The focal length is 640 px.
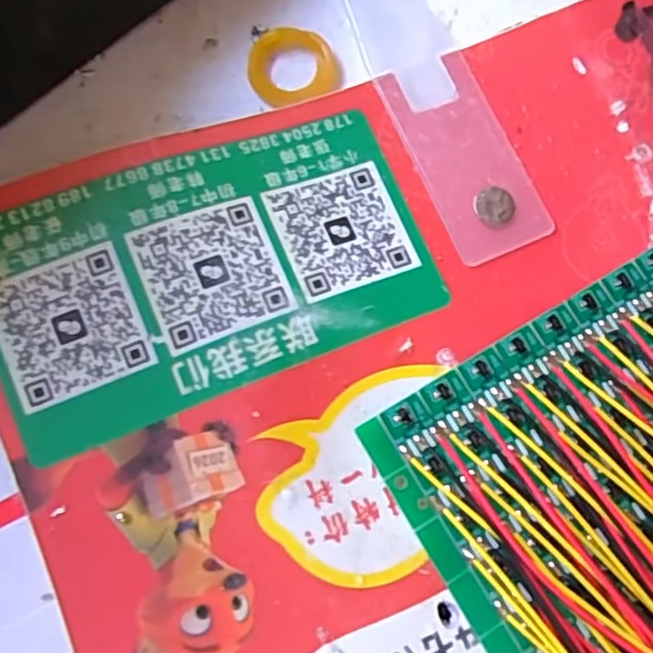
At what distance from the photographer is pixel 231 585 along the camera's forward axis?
0.11m

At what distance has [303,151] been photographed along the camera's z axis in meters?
0.13

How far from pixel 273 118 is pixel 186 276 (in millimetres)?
38

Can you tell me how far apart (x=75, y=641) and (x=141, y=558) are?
1.6 centimetres

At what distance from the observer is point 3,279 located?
0.371ft

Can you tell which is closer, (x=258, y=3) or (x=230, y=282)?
(x=230, y=282)

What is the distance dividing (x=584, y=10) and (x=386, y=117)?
5.0cm

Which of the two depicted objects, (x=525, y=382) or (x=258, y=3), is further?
(x=258, y=3)

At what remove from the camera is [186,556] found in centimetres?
10.9

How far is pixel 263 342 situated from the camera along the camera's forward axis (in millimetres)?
115

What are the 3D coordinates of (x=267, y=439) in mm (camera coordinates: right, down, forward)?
(-10, 20, 112)

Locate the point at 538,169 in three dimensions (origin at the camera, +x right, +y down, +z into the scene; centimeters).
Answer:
(4.4, -3.2, 13.3)

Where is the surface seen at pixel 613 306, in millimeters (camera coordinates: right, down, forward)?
(55, -4, 124)

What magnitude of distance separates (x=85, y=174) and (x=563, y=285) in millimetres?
94

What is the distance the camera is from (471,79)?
136 millimetres

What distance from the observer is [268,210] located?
123 mm

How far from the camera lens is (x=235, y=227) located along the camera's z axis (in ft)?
0.39

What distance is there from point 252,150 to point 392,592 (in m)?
0.09

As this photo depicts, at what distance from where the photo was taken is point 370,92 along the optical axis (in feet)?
0.44

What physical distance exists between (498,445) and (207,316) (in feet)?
0.19

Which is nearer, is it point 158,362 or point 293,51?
point 158,362
